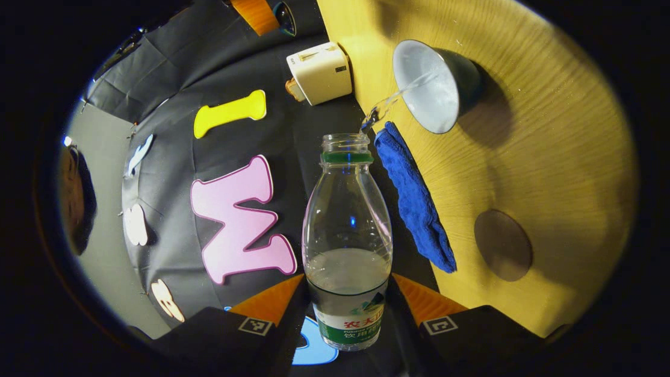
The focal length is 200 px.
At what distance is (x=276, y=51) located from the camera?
0.588 meters

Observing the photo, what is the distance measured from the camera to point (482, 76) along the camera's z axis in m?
0.075

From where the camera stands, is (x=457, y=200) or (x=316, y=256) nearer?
(x=316, y=256)

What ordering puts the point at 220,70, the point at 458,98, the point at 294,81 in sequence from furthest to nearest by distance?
the point at 220,70, the point at 294,81, the point at 458,98

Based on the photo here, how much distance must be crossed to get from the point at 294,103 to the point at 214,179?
37.0cm

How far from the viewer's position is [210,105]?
58.4cm

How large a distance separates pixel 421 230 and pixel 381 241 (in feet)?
0.912

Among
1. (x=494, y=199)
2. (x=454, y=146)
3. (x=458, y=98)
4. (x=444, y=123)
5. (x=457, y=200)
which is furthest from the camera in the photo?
(x=457, y=200)

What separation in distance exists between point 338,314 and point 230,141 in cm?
61.2

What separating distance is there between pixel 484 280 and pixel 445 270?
123mm

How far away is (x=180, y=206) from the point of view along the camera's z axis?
0.493m

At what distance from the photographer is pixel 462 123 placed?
132 mm

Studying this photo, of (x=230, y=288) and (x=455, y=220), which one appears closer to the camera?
(x=455, y=220)

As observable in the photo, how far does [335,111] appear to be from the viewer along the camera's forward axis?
0.562 metres

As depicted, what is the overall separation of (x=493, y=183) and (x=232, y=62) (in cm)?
94.9

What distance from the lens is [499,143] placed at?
0.095 metres

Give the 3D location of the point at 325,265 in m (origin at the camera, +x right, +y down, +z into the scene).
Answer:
(-0.006, 0.047, 0.099)

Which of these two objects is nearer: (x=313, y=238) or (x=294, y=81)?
(x=313, y=238)

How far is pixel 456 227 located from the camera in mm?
226

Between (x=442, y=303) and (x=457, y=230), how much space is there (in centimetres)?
18.7

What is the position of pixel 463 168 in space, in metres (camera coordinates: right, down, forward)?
(0.127, -0.023, 0.162)

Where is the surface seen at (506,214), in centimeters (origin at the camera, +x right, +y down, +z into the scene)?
(13.7, 2.4, 10.9)

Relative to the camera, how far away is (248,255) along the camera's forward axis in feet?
1.455
